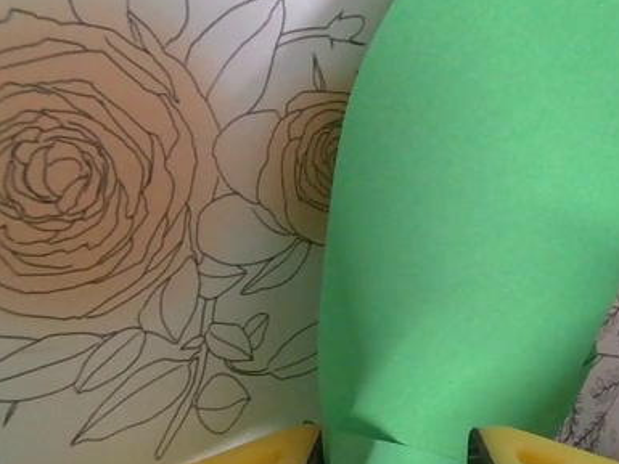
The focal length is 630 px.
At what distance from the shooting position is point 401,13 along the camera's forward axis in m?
0.102

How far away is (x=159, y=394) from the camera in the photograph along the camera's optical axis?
9.6 centimetres

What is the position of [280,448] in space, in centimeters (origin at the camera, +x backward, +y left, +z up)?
(-8.2, 0.4, -2.8)

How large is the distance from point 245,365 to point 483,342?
0.049 metres

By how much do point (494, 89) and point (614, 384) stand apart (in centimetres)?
10.7

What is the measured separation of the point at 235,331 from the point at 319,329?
0.051ft

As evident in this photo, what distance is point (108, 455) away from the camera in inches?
3.65

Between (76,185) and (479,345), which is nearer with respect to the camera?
(76,185)

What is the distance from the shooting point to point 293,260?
0.105 meters

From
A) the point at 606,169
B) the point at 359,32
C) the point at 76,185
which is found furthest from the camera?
the point at 606,169

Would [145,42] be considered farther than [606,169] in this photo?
No

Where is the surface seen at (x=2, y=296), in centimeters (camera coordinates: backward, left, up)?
(-8.2, 3.8, -0.8)

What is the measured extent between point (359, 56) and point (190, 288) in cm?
4.7

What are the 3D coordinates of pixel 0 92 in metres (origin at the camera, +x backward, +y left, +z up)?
(-0.079, 0.036, 0.017)

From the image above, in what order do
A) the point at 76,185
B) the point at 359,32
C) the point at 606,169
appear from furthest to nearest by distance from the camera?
the point at 606,169 > the point at 359,32 > the point at 76,185

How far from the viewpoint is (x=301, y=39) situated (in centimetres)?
9.9

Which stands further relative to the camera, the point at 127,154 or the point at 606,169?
the point at 606,169

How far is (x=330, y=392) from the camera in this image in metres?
0.111

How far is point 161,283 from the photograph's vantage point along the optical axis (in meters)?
0.093

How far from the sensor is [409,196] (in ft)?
0.357

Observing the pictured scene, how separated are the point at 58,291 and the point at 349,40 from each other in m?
0.059

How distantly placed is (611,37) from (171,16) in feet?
0.281

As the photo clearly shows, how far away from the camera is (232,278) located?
99mm
